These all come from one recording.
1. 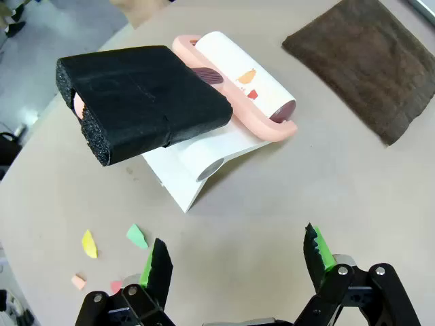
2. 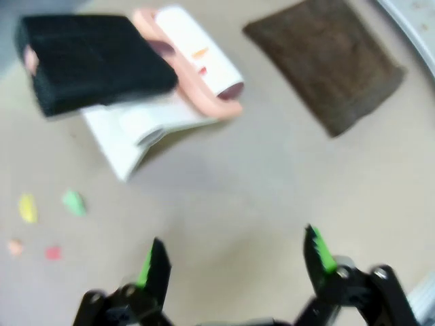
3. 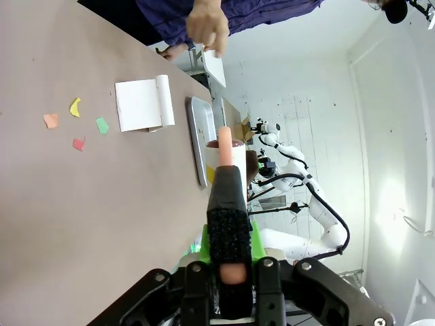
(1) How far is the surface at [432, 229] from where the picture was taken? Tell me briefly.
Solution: About 178.5 cm from the camera.
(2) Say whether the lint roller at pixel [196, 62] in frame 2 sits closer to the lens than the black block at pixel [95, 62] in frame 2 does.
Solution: No.
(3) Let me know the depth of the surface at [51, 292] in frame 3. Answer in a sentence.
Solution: I'd say 24.3 cm.
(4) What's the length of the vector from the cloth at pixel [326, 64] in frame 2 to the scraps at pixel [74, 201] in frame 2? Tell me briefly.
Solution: approx 32.0 cm
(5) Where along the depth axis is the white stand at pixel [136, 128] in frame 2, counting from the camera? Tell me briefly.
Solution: Somewhere near 14.5 cm.
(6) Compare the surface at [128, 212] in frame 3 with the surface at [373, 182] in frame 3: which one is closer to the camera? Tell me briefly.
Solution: the surface at [128, 212] in frame 3
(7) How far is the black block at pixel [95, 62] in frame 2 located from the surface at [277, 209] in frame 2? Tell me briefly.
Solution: Around 20.6 cm, point to point.
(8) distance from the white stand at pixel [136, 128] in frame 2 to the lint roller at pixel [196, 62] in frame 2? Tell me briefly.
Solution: Around 7.5 cm, point to point.
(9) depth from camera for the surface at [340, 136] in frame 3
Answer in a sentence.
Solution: The surface at [340, 136] in frame 3 sits about 367.8 cm away.
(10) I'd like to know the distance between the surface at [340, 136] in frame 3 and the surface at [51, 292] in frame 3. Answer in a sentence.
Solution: It's about 413.9 cm.
